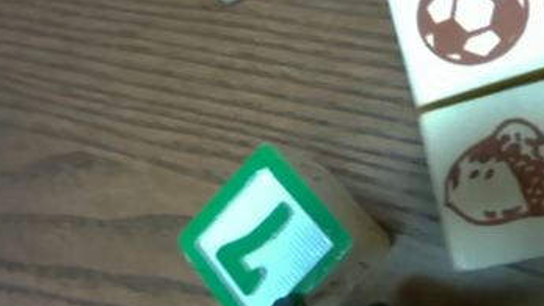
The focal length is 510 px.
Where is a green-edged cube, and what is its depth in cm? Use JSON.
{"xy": [281, 237], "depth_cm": 10.1}
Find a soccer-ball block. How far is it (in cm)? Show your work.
Pixel: (472, 3)
Opposite edges: (419, 13), (529, 13)
Size in the image = 529 − 419 = 110 px
True size ≈ 2.1 cm
Distance = focal length × true size / size in the image = 510 × 2.1 / 110 = 9.7 cm
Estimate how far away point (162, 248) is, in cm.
14.5
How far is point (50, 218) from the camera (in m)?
0.161
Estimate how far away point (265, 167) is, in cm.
10.5
